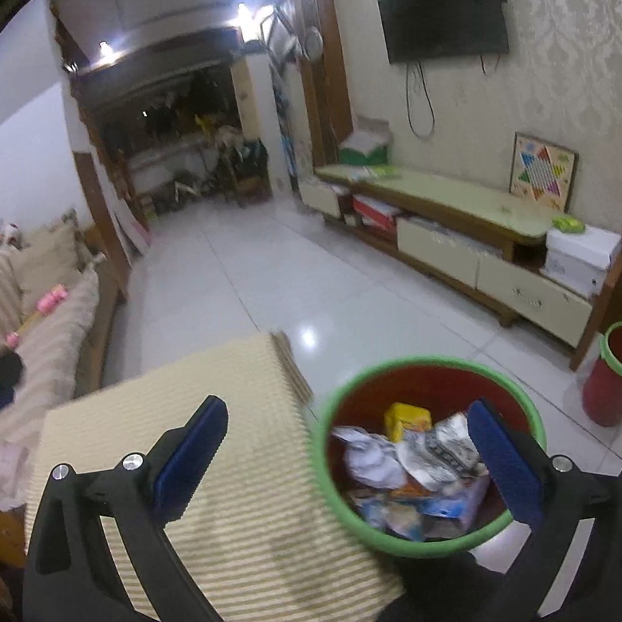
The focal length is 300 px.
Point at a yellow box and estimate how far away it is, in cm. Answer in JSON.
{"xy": [407, 421], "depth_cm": 37.6}
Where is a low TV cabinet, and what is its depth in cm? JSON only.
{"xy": [468, 219], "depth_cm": 99.5}
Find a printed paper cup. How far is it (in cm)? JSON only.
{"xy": [444, 452], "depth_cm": 27.3}
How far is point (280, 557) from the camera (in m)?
0.215
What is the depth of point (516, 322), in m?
1.058
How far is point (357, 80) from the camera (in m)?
1.563
